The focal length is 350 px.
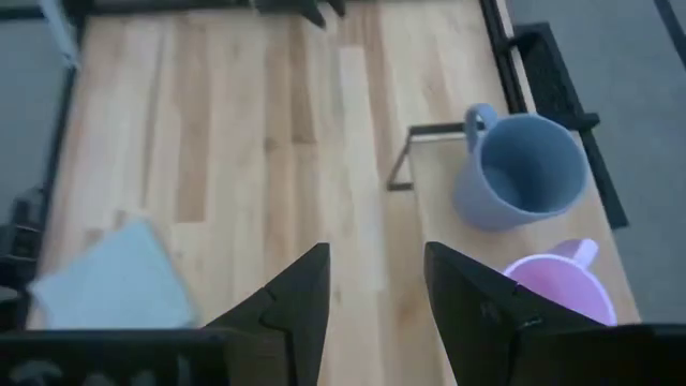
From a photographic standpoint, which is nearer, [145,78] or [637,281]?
[145,78]

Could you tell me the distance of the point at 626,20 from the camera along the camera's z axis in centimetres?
171.8

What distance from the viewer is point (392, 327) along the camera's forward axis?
0.465 meters

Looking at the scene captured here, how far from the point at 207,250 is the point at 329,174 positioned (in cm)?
21.0

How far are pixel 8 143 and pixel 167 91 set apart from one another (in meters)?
0.257

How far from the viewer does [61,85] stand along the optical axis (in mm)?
583

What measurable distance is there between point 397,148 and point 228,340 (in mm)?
531

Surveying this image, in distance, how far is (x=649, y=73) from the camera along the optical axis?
1616mm

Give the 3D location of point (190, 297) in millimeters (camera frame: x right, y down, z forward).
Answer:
(-212, 141, 477)

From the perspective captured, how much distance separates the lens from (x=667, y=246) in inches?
53.37

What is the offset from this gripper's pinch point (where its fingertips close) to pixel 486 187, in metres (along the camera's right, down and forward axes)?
(0.101, -0.025, 0.163)

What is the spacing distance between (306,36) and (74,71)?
15.93 inches

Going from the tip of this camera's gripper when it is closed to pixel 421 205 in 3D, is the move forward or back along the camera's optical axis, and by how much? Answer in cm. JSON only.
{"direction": "forward", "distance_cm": 25.6}

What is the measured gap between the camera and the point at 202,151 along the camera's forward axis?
54.7 centimetres

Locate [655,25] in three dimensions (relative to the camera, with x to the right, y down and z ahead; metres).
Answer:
(1.545, -0.842, 1.710)

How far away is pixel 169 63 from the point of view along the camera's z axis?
1.966 feet

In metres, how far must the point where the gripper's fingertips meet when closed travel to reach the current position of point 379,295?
0.390

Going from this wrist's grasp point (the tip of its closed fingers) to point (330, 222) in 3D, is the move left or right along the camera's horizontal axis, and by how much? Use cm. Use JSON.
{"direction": "left", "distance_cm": 3.0}

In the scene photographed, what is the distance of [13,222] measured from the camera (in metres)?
0.466

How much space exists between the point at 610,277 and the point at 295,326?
0.396 meters

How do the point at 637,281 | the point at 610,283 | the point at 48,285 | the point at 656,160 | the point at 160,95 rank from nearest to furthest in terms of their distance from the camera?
the point at 610,283
the point at 48,285
the point at 160,95
the point at 637,281
the point at 656,160

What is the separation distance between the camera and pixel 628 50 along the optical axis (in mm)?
1658

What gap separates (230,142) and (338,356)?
1.168 feet

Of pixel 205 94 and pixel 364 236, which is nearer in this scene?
pixel 364 236

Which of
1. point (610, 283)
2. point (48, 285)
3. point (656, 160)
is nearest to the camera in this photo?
point (610, 283)

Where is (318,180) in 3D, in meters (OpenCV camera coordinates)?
(-0.039, -0.022, 0.532)

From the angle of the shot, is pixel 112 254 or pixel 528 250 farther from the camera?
pixel 112 254
